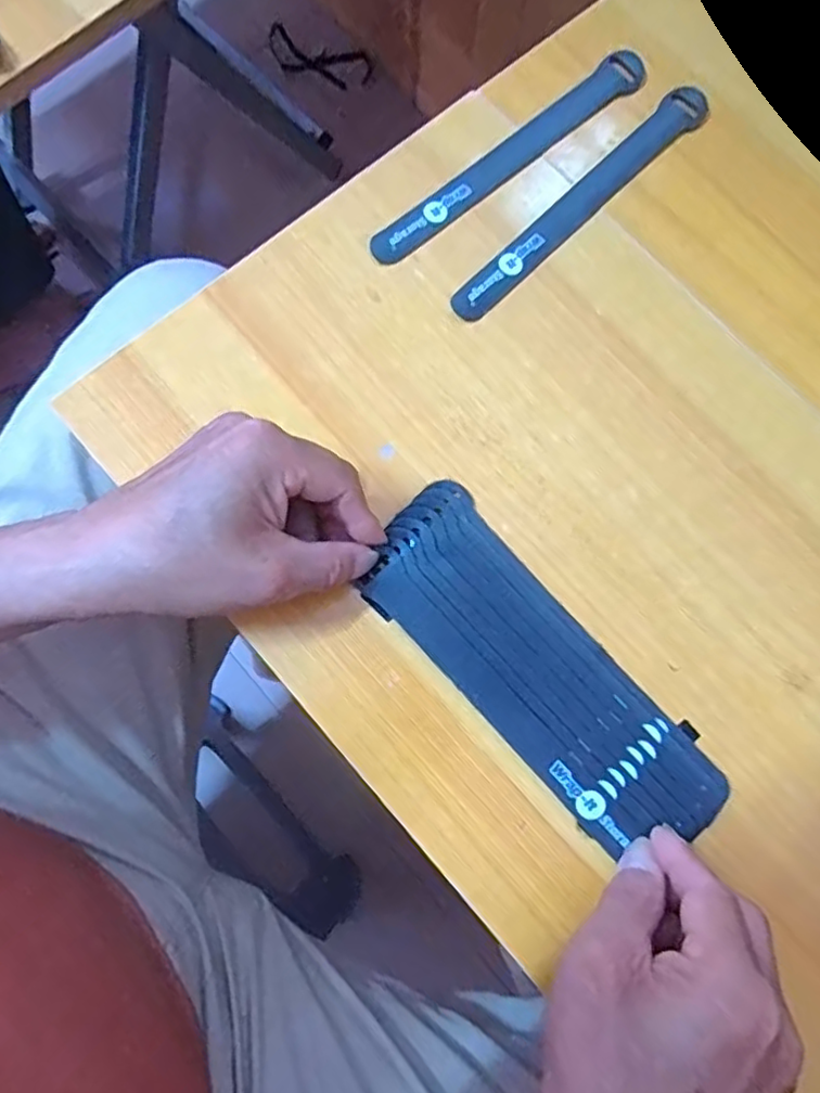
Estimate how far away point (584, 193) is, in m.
0.372
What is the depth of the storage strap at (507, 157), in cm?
38.0
